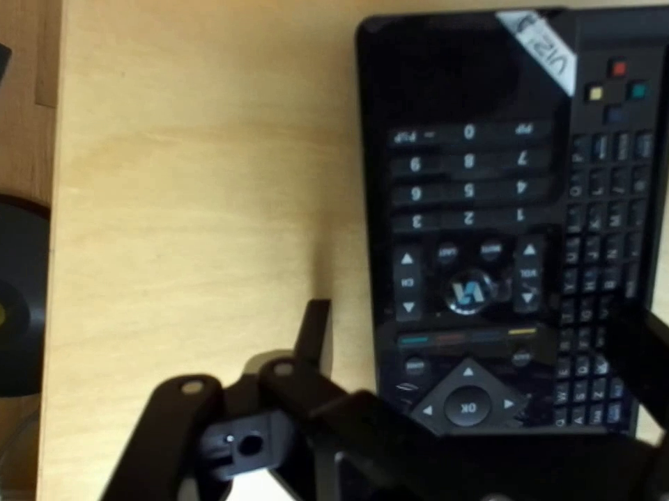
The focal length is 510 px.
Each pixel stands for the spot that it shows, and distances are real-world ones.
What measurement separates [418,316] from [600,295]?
0.05 meters

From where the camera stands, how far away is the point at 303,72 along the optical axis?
143 mm

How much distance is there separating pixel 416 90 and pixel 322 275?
6.4 cm

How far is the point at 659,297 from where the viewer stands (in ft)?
0.58

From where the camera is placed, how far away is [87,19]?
0.441 feet

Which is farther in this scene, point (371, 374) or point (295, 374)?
point (371, 374)

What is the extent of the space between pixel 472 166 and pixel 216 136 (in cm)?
7.1

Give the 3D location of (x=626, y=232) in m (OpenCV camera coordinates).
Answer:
(0.082, -0.005, 0.138)

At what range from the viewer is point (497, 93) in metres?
0.13

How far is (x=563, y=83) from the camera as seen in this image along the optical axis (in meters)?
0.12

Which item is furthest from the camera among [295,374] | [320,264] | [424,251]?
[320,264]

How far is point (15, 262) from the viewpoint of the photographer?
0.85m

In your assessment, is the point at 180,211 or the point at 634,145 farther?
the point at 180,211

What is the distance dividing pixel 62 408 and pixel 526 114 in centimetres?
16.1

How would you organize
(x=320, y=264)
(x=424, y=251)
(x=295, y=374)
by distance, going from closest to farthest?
(x=295, y=374)
(x=424, y=251)
(x=320, y=264)

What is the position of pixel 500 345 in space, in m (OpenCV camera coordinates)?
(0.049, 0.028, 0.147)

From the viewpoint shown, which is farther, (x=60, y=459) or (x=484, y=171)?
(x=60, y=459)

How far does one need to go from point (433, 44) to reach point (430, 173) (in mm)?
32

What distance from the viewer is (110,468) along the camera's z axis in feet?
0.57

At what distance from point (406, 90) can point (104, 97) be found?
0.08 metres

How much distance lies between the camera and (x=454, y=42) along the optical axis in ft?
0.41

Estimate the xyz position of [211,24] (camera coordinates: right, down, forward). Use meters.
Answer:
(-0.032, -0.059, 0.137)

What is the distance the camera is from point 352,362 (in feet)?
0.56
